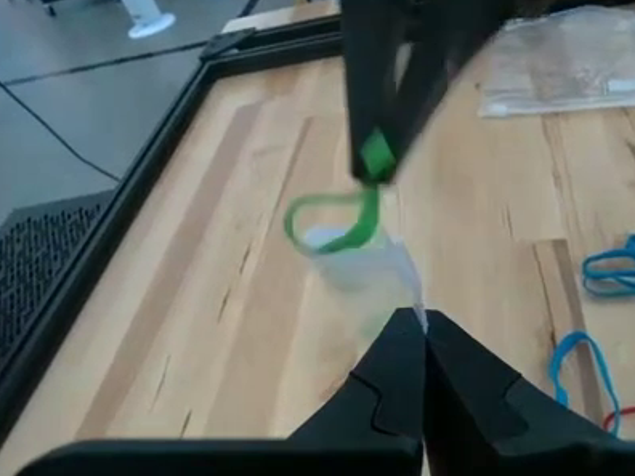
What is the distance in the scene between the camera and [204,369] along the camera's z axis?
341 mm

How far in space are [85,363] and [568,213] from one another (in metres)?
0.35

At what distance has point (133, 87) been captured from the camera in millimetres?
2882

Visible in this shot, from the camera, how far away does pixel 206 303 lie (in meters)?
0.38

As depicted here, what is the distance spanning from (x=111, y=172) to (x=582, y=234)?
2.22 meters

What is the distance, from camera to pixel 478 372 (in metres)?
0.07

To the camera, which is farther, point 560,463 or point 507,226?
point 507,226

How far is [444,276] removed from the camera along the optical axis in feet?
1.08

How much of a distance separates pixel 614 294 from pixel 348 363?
16.0 cm

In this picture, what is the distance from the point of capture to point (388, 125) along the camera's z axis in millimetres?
139

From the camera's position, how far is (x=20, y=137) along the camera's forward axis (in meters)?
2.84

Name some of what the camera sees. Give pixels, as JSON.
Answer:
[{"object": "green rubber band", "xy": [374, 156]}]

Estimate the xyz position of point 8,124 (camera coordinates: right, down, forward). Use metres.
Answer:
(-1.662, -0.617, 3.012)

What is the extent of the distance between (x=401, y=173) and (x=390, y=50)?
0.952 ft

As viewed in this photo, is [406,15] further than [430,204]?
No

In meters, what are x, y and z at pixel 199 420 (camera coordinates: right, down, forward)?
(-0.069, 0.108, 0.314)

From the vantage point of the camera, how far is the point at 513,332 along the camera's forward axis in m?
0.29

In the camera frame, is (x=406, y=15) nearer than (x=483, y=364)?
No
